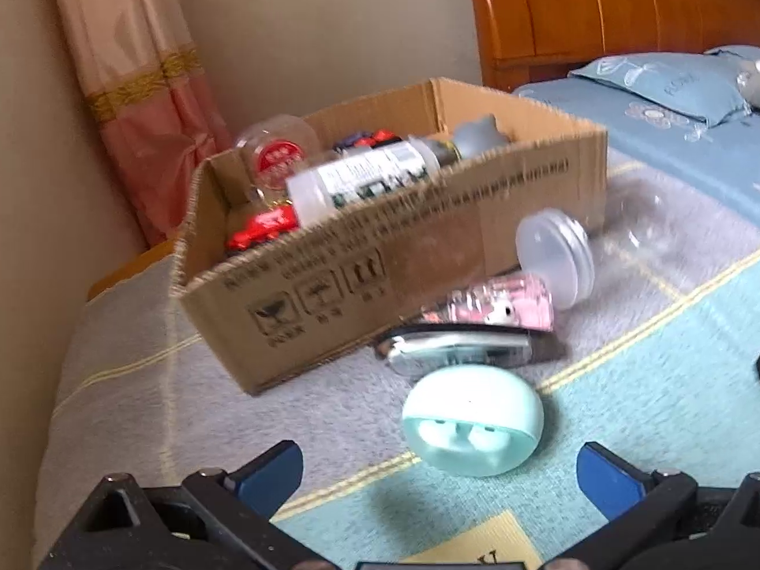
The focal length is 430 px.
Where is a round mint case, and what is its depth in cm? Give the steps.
Pixel: (472, 420)
Edges: (402, 421), (543, 421)
Span in pixels = 543 − 402 = 141 px
Physical span ≈ 5.8 cm
Distance from the camera = focal length × physical span / span in pixels = 430 × 5.8 / 141 = 17.7 cm
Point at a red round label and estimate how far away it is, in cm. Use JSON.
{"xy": [276, 157], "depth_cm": 30.9}
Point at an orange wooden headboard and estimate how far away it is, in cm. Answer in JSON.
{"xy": [549, 14], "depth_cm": 84.6}
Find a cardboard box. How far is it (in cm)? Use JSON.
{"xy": [292, 303], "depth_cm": 19.7}
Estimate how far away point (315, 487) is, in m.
0.180
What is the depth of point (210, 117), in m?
0.685
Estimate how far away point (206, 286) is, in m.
0.168
